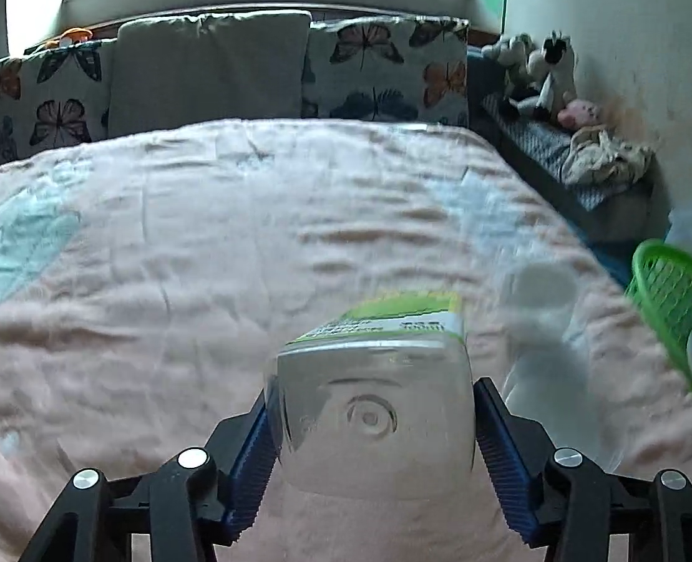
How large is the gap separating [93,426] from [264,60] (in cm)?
104.3

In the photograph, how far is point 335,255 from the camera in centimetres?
30.2

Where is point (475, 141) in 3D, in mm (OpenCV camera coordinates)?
(188, -206, 517)

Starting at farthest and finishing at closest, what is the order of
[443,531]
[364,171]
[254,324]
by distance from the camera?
[364,171] → [254,324] → [443,531]

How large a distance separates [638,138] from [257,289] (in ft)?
4.104

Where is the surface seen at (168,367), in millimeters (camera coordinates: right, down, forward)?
(-109, 52, 213)

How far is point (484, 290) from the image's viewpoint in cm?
29.1

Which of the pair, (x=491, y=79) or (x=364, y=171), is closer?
(x=364, y=171)

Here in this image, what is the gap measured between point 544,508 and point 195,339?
22.0cm

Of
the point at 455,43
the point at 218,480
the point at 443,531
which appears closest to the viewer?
the point at 218,480

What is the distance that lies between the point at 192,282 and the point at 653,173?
4.095 ft

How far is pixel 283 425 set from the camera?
96 millimetres

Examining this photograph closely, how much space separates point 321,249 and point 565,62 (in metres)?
1.271

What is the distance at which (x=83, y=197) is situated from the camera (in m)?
0.341

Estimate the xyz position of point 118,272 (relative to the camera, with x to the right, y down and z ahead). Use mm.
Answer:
(-182, -8, 268)

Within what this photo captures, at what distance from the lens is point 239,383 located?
0.212m

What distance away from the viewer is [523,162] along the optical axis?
116.7cm

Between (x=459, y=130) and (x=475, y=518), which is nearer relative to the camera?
(x=475, y=518)

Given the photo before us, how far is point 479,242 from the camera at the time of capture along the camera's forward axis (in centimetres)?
34.0

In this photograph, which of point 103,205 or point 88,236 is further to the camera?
point 103,205

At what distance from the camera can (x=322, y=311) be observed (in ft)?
0.848

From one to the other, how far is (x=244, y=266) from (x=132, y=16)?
185.2 centimetres

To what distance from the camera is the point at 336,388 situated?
3.71 inches
